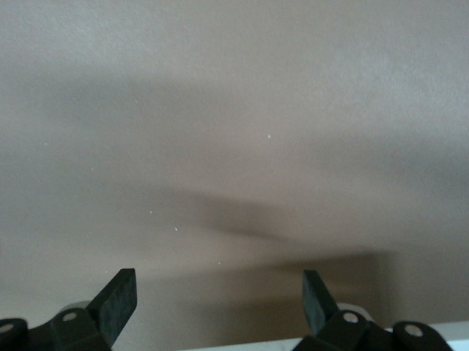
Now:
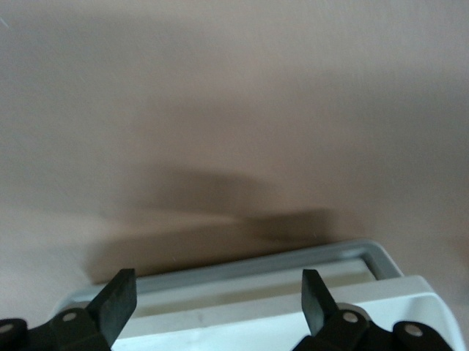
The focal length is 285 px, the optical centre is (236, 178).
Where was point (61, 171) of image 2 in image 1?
[190, 324]
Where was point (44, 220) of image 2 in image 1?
out of view
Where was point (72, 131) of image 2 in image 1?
[206, 299]
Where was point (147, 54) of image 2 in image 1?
[274, 257]
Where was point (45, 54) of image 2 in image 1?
[202, 252]
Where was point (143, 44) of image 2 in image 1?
[272, 251]
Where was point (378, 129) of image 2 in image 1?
[449, 315]
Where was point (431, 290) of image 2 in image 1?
out of view
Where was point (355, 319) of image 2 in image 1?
on the gripper
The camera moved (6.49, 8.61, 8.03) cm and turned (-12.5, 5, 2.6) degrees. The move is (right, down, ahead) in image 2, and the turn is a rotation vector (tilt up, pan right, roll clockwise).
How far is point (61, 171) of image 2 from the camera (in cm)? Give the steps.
In image 1: (190, 324)
Lens distortion: small
With the camera's turn undone = (190, 324) rotated by (12.5, -5, -2.6) degrees = (174, 256)
Parallax in x = 174 − 61 = 113 px
Pixels from centre = 174 − 236 = -62 px
Depth = (focal length × move right − pixels from centre × move ahead) ÷ parallax = (285 × 6.49 − (-62) × 8.03) ÷ 113 = (1849.65 − (-497.86)) ÷ 113 = 2347.51 ÷ 113 = 20.8 cm
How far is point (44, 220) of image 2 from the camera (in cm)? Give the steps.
In image 1: out of view, so can't triangulate
Estimated depth ≈ 22.9 cm
